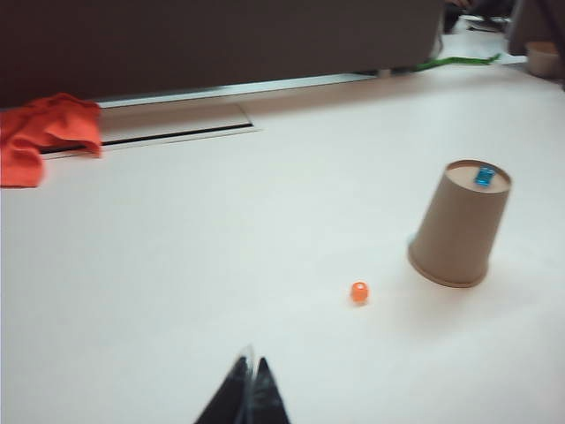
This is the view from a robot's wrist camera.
Check which of the point at (491, 170) and the point at (168, 409) is farther from the camera.
A) the point at (168, 409)
B) the point at (491, 170)
B
Looking at this photo, is the point at (397, 159) farther from the camera than the point at (193, 228)?
A) No
B) Yes
B
Can you tell how far the point at (300, 146) is from the camera?
A) 34.7 in
B) 14.2 in
C) 22.2 in
D) 9.1 in
C
Please tell me the depth of the point at (303, 202) as seen from the camera.
A) 17.8 in
B) 79.8 in
C) 169.0 in
D) 37.7 in
A
